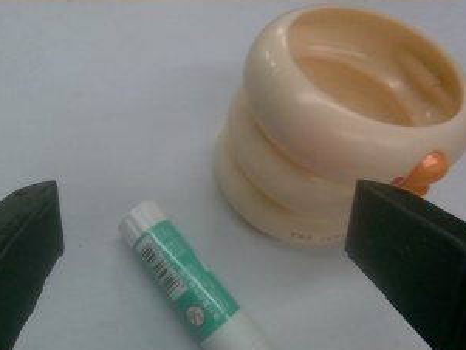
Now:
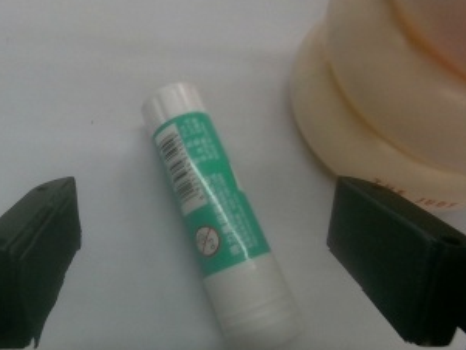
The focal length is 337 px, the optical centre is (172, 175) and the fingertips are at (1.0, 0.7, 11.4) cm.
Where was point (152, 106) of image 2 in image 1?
[126, 224]
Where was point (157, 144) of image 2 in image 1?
[138, 253]
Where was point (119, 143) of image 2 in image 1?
[106, 256]
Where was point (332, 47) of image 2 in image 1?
[237, 154]
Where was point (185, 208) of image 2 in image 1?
[172, 296]
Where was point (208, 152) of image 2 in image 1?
[177, 250]
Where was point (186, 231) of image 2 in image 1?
[176, 311]
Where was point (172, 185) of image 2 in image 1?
[158, 280]
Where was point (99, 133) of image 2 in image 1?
[88, 253]
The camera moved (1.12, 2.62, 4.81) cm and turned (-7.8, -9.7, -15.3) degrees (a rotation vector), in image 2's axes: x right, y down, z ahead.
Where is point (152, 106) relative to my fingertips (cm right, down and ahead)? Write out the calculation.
Same point in image 1: (126, 224)
Lens distortion: small
Without the rotation = (126, 224) rotated by (7.8, 9.7, 15.3) degrees = (178, 172)
Parallax in y = 172 - 106 = 66 px
Pixels from centre = 172 - 175 = -3 px
Depth = (focal length * move down - pixels from centre * move ahead) / parallax = (337 * 2.62 - (-3) * 4.81) / 66 = (882.94 - (-14.43)) / 66 = 897.37 / 66 = 13.6 cm
Right of the camera = (x - centre x) * depth / focal length = (152 - 172) * 13.6 / 337 = -0.8 cm
Down from the camera = (y - centre y) * depth / focal length = (106 - 175) * 13.6 / 337 = -2.8 cm
From the fingertips = (right, down, depth) - fingertips = (-0.8, -2.8, 13.6) - (1.0, 0.7, 11.4) = (-1.8, -3.5, 2.2) cm
Between the fingers? no
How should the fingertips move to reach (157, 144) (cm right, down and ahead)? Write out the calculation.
Same point in image 1: (138, 253)
Lens distortion: small
Without the rotation = (138, 253) rotated by (7.8, 9.7, 15.3) degrees = (182, 202)
Parallax in y = 202 - 144 = 58 px
Pixels from centre = 202 - 175 = 27 px
Depth = (focal length * move down - pixels from centre * move ahead) / parallax = (337 * 2.62 - 27 * 4.81) / 58 = (882.94 - 129.87) / 58 = 753.07 / 58 = 13.0 cm
Right of the camera = (x - centre x) * depth / focal length = (157 - 172) * 13.0 / 337 = -0.6 cm
Down from the camera = (y - centre y) * depth / focal length = (144 - 175) * 13.0 / 337 = -1.2 cm
From the fingertips = (right, down, depth) - fingertips = (-0.6, -1.2, 13.0) - (1.0, 0.7, 11.4) = (-1.6, -1.9, 1.6) cm
Between the fingers? no
